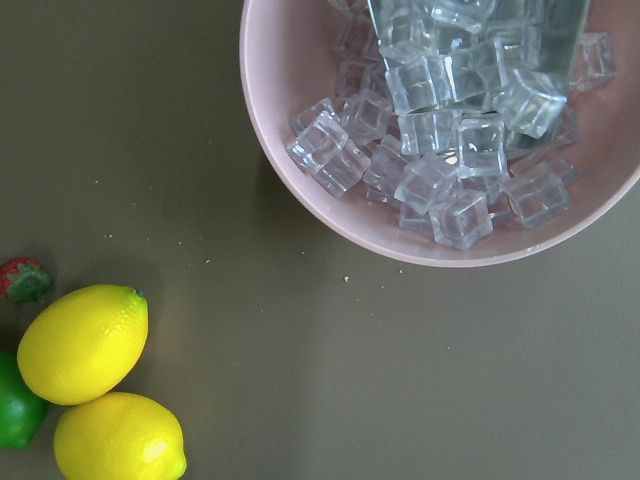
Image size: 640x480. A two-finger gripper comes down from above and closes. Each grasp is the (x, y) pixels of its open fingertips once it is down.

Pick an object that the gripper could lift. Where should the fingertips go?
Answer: [[59, 281], [122, 399]]

